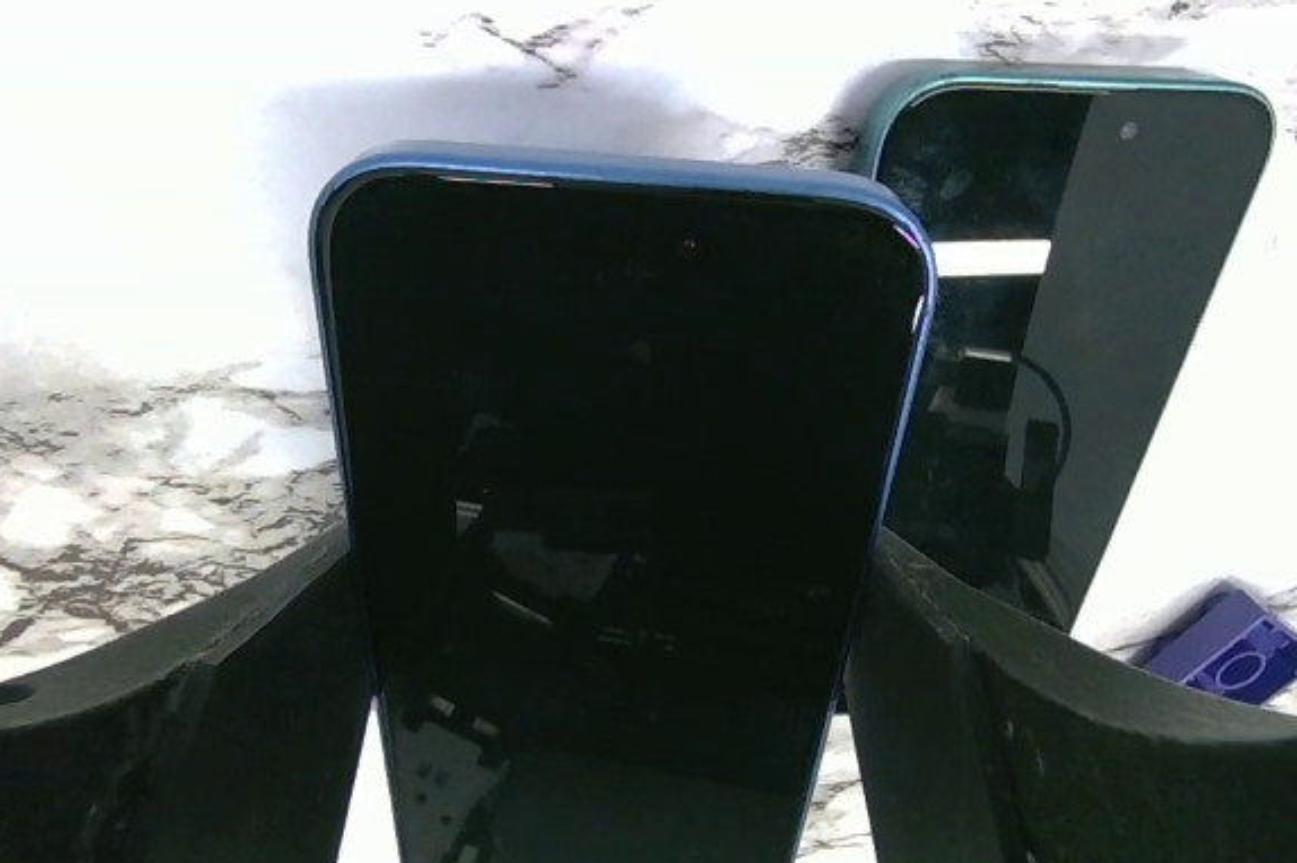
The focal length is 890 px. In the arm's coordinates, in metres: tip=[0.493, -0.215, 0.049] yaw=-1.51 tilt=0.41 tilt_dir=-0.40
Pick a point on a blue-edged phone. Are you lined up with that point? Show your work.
Blue-edged phone: pixel (624, 543)
Where the gripper would land: (614, 529)
Offset right in the picture ≈ -0.001 m
Offset up in the picture ≈ 0.013 m
Picture right, in the arm's axes = (cos(yaw), sin(yaw)) = (cos(-1.51), sin(-1.51)) = (0.061, -0.998)
Picture up, in the arm's axes = (-sin(yaw), cos(yaw)) = (0.998, 0.061)
Move = offset right · picture right + offset up · picture up = -0.001 · (0.061, -0.998) + 0.013 · (0.998, 0.061) = (0.013, 0.002) m
Target = tip + move = (0.493, -0.215) + (0.013, 0.002) = (0.506, -0.213) m
Distance to move = √(0.013² + 0.002²) = 0.013 m
Lined up (within 0.02 m)? 0.013 < 0.02, so yes
